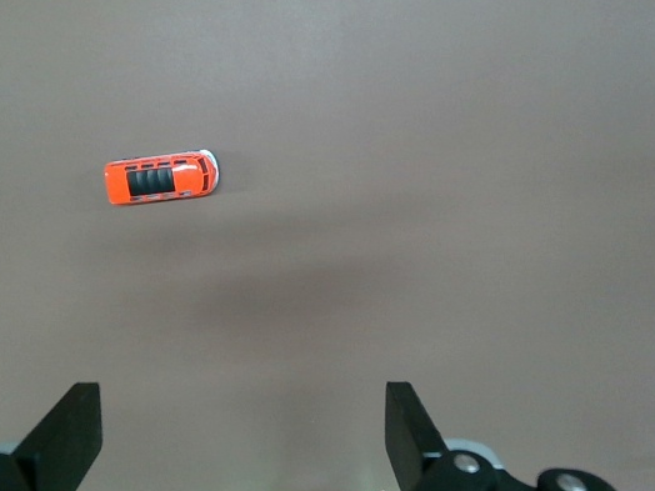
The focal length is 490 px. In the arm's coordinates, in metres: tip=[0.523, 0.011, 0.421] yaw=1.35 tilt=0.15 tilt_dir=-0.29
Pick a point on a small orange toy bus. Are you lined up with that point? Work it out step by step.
Small orange toy bus: at (139, 180)
Where the gripper would land: (270, 176)
Gap right in the image ≈ -0.143 m
Gap up in the image ≈ 0.007 m
Image right, in the arm's axes = (cos(yaw), sin(yaw)) = (cos(1.35), sin(1.35)) = (0.219, 0.976)
Image up, in the arm's axes = (-sin(yaw), cos(yaw)) = (-0.976, 0.219)
Move = gap right * image right + gap up * image up = -0.143 * (0.219, 0.976) + 0.007 * (-0.976, 0.219) = (-0.038, -0.138) m
Goal = tip + move = (0.523, 0.011) + (-0.038, -0.138) = (0.485, -0.127) m
Length of the move = sqrt((-0.038)^2 + (-0.138)^2) = 0.143 m
Lined up (within 0.02 m)? 0.143 >= 0.02, so no
